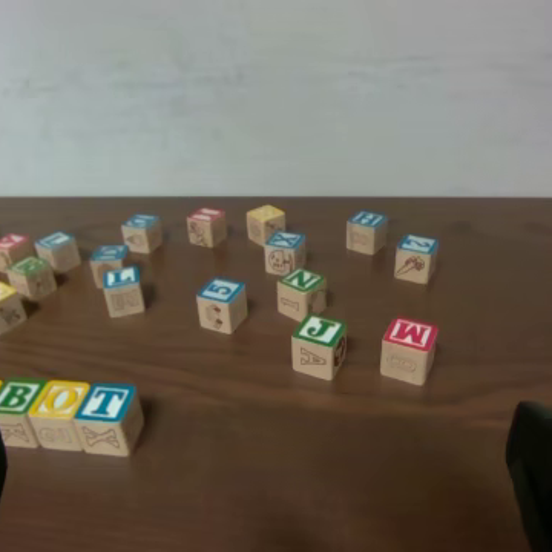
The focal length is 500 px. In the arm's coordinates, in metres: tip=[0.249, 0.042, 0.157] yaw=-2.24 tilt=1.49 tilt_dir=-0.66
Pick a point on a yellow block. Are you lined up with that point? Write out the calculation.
Yellow block: at (63, 393)
Going straight down, the gripper lands: below the picture
Offset right in the picture ≈ -0.126 m
Offset up in the picture ≈ 0.169 m
Picture right, in the arm's axes = (cos(yaw), sin(yaw)) = (cos(-2.24), sin(-2.24)) = (-0.620, -0.784)
Picture up, in the arm's axes = (-sin(yaw), cos(yaw)) = (0.784, -0.620)
Move = offset right × picture right + offset up × picture up = -0.126 × (-0.620, -0.784) + 0.169 × (0.784, -0.620) = (0.211, -0.006) m
Target = tip + move = (0.249, 0.042) + (0.211, -0.006) = (0.460, 0.036) m
Length of the move = √(0.211² + (-0.006)²) = 0.211 m
Lined up (within 0.02 m)? 0.211 ≥ 0.02, so no
